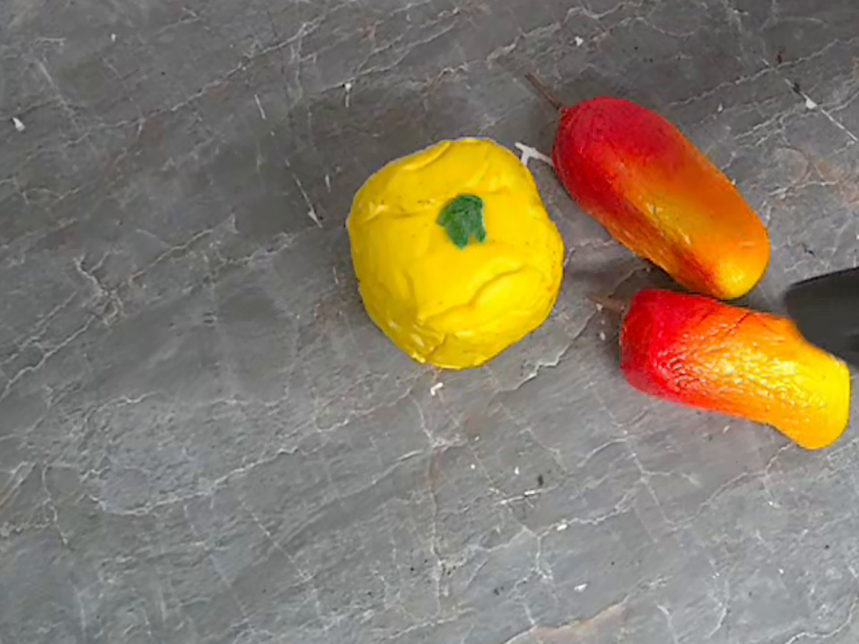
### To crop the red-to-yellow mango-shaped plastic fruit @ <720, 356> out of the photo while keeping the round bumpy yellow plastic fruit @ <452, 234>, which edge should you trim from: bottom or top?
bottom

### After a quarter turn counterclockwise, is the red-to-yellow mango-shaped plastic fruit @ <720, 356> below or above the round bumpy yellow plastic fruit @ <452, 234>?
above

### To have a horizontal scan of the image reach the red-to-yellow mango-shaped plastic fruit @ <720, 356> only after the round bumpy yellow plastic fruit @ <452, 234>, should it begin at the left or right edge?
left

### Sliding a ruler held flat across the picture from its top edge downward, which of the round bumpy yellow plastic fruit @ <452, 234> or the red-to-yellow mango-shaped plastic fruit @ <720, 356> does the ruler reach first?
the round bumpy yellow plastic fruit

